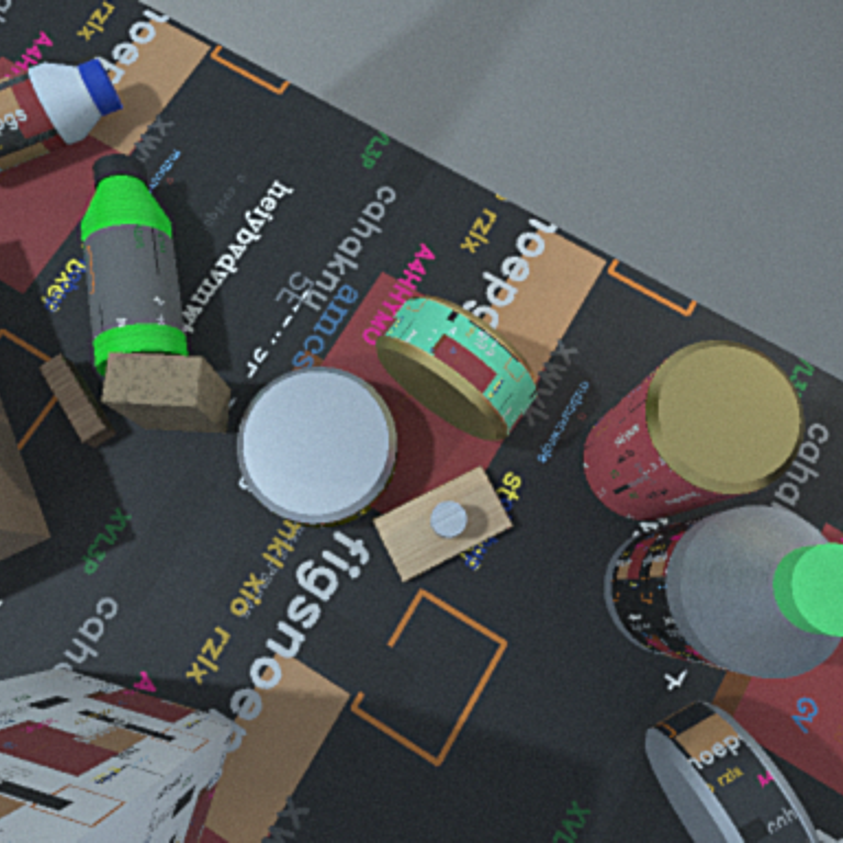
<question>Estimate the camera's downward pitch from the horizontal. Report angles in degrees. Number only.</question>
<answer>77</answer>
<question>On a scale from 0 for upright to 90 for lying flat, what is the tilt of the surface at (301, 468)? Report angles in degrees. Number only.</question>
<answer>90</answer>
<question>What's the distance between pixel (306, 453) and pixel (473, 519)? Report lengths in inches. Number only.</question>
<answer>3.9</answer>
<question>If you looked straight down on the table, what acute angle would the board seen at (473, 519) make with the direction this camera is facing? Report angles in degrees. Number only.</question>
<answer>58</answer>
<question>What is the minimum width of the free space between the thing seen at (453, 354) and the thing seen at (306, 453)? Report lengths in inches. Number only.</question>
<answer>0.5</answer>
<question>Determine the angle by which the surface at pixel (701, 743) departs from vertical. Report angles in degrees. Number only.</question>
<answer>34</answer>
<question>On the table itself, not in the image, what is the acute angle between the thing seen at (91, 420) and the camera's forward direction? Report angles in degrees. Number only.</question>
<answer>39</answer>
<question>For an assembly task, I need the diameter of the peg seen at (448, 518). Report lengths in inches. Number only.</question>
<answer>0.7</answer>
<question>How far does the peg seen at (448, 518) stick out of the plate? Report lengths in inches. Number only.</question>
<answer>0.7</answer>
